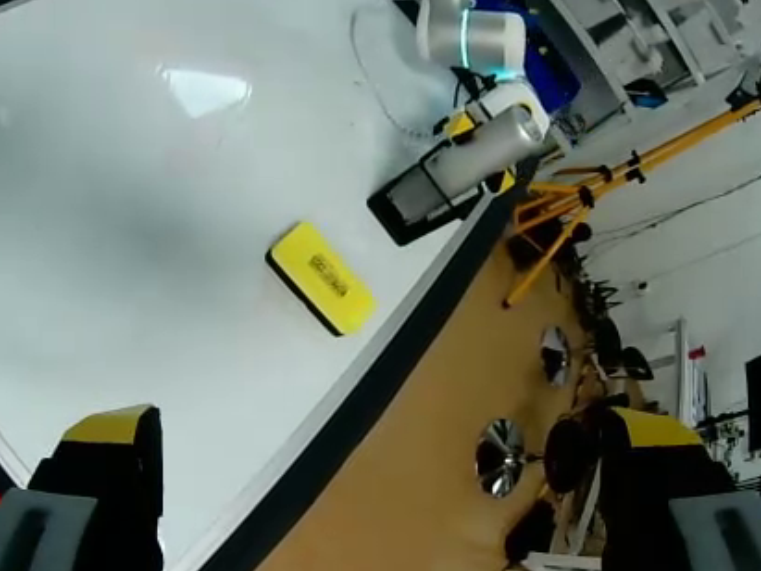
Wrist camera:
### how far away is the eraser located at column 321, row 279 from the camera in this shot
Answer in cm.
35.7 centimetres

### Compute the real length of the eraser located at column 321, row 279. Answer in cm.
11.5 centimetres

